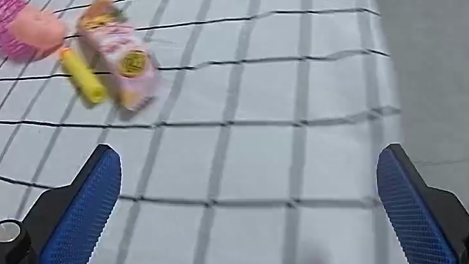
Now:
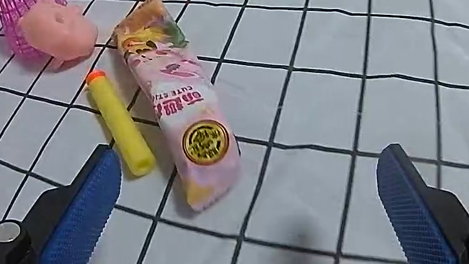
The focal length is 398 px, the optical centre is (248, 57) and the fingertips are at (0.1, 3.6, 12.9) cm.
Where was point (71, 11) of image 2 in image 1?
[46, 15]
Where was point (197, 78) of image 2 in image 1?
[133, 34]
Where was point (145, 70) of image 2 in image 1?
[99, 37]
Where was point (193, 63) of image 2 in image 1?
[133, 31]
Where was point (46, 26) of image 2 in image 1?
[29, 24]
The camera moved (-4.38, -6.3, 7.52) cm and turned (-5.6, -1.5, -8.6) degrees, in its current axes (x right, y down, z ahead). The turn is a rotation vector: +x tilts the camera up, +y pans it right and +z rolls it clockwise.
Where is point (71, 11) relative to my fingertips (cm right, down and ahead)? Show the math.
In image 1: (46, 15)
Lens distortion: too large to triangulate
Depth ~ 22.8 cm
Right of the camera ~ -11.0 cm
Down from the camera ~ -2.8 cm
Offset = (right, down, depth) - fingertips = (-11.0, -2.8, 22.8) - (0.1, 3.6, 12.9) = (-11.1, -6.4, 9.9) cm
Would closing now pinch that exact spot? no
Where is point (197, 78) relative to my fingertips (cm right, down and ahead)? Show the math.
In image 1: (133, 34)
Lens distortion: small
Without the rotation = (133, 34) rotated by (5.6, 1.5, 8.6) degrees = (150, -21)
Shift in y = -21 - 78 = -99 px
Pixels from centre = -21 - 57 = -78 px
Depth = (focal length * move down - pixels from centre * move ahead) / shift = (398 * (-6.3) - (-78) * 7.52) / (-99) = (-2507.4 - (-586.56)) / (-99) = -1920.84 / (-99) = 19.4 cm
Right of the camera = (x - centre x) * depth / focal length = (197 - 248) * 19.4 / 398 = -2.5 cm
Down from the camera = (y - centre y) * depth / focal length = (78 - 57) * 19.4 / 398 = 1.0 cm
Offset = (right, down, depth) - fingertips = (-2.5, 1.0, 19.4) - (0.1, 3.6, 12.9) = (-2.6, -2.6, 6.5) cm
Would closing now pinch that exact spot? no
